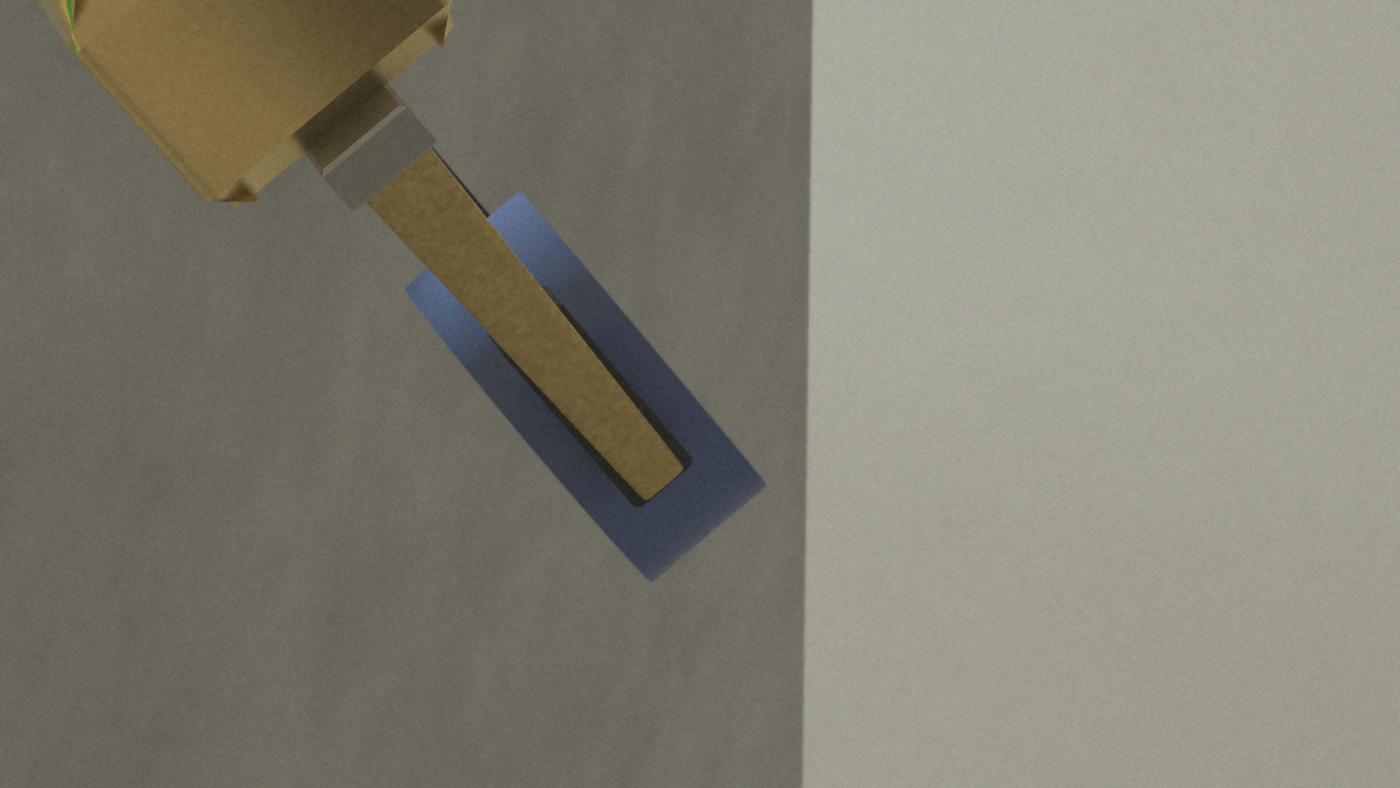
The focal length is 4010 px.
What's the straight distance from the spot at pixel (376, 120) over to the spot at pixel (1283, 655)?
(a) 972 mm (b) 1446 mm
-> (b) 1446 mm
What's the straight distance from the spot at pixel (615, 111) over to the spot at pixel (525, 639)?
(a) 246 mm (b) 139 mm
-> (b) 139 mm
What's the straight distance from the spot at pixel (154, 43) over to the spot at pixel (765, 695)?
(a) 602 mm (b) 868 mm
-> (b) 868 mm
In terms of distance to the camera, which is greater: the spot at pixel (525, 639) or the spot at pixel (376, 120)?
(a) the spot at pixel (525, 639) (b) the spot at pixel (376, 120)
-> (a) the spot at pixel (525, 639)
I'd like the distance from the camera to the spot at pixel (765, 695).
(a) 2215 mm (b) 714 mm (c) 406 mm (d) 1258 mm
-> (d) 1258 mm
